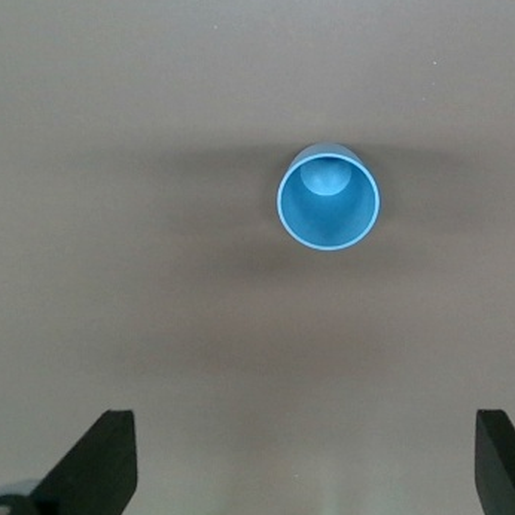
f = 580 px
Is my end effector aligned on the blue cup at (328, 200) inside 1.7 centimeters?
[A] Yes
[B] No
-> [B]
